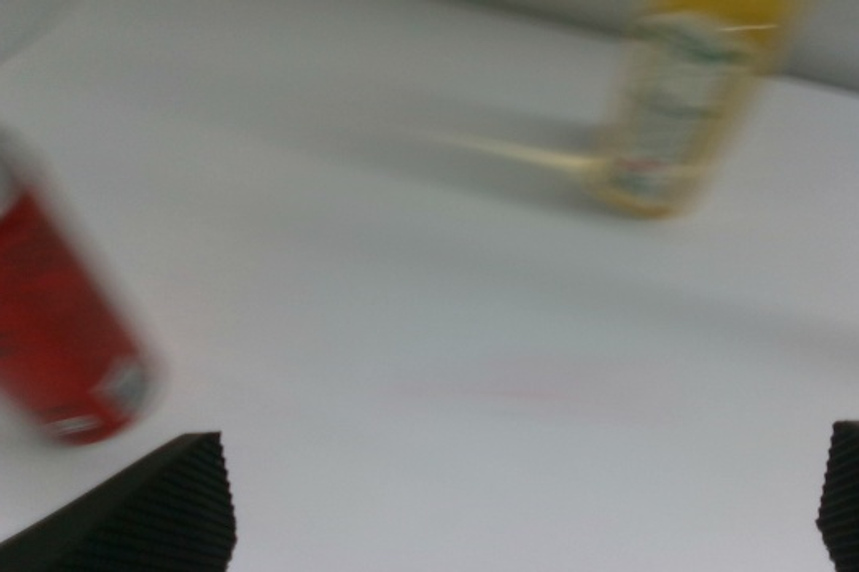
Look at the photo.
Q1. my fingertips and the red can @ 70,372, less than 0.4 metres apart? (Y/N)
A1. Y

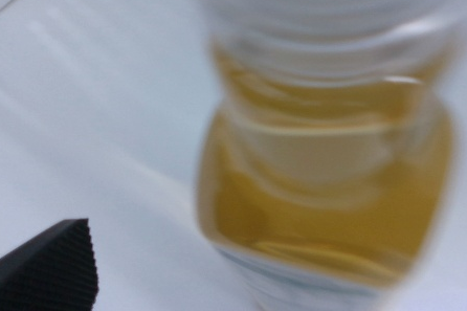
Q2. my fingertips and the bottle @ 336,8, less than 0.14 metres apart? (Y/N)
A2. N

